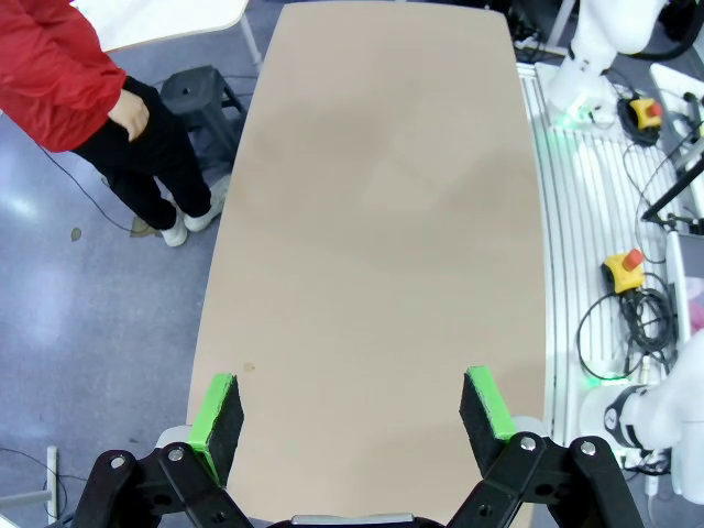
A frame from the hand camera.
Looking through the camera, the spot at (237,491) is about 22.8 in away.
The spot at (375,285) is at a depth of 26.4 in.
From the lens, the spot at (68,289) is about 66.6 in away.
The range from the camera to the spot at (325,114) is 30.9 in.
